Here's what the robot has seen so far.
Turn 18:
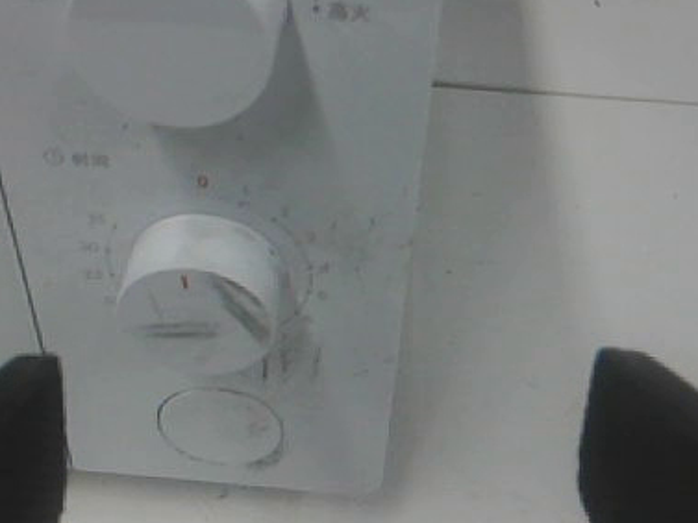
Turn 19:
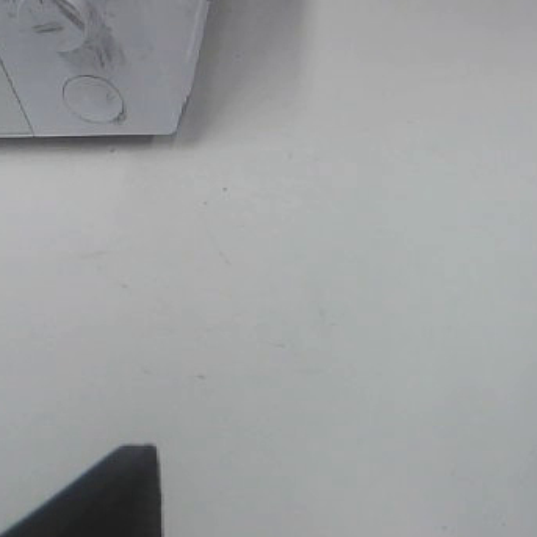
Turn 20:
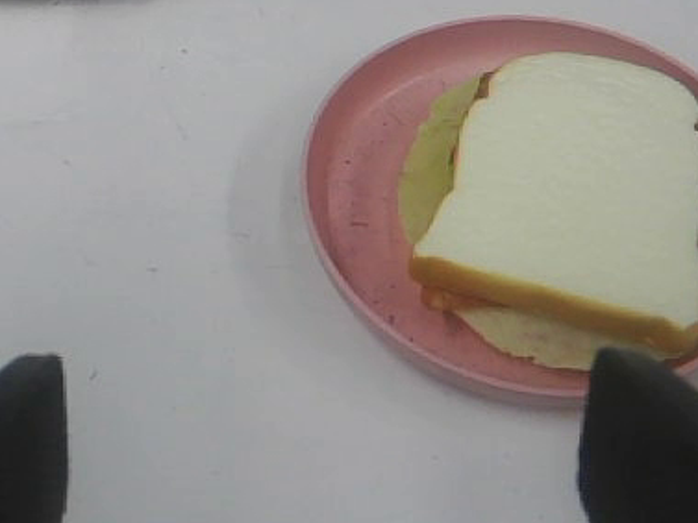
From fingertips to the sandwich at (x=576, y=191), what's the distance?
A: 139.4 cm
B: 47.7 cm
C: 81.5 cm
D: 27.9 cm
D: 27.9 cm
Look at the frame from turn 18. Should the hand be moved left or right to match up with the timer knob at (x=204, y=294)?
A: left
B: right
A: left
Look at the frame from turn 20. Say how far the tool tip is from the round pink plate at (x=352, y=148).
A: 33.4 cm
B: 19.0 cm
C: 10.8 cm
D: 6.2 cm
A: 33.4 cm
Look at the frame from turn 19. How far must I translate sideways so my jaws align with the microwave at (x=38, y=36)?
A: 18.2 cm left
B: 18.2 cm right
A: 18.2 cm left
